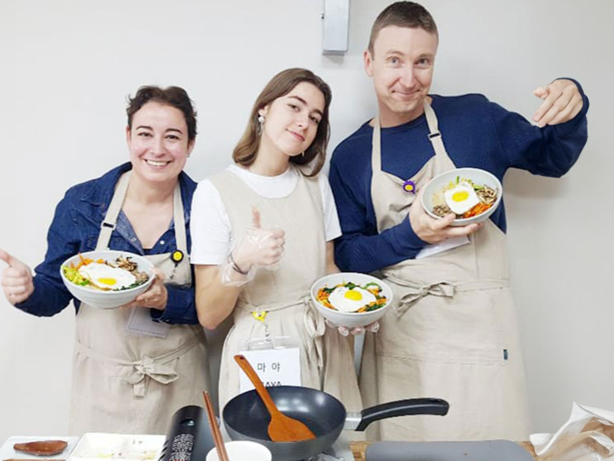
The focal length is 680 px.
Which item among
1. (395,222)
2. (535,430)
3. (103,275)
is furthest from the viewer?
(535,430)

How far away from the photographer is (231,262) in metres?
1.97

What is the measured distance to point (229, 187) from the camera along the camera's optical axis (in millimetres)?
2135

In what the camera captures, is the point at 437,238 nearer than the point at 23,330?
Yes

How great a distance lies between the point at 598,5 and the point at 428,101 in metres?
0.84

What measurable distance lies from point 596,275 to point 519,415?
0.81m

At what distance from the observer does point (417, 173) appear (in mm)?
2321

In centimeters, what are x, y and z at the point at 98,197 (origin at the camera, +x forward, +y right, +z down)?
(223, -69, -11)

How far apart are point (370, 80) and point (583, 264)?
1132mm

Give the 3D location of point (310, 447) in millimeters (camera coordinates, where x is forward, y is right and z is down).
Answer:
(1291, 6, 410)

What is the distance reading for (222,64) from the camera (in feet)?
8.33

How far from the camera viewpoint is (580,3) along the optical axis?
266 centimetres

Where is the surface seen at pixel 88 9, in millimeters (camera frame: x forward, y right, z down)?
(2480, -805, -814)

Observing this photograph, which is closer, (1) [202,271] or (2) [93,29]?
(1) [202,271]

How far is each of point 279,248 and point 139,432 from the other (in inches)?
32.2

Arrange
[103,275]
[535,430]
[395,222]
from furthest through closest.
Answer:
[535,430] → [395,222] → [103,275]

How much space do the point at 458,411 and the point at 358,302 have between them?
1.83ft

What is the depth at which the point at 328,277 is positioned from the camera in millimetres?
2152

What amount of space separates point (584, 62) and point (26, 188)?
7.22ft

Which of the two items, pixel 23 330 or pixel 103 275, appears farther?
pixel 23 330

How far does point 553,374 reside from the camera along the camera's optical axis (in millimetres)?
2831

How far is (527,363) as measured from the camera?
281 cm

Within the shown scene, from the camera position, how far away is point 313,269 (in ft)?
7.20
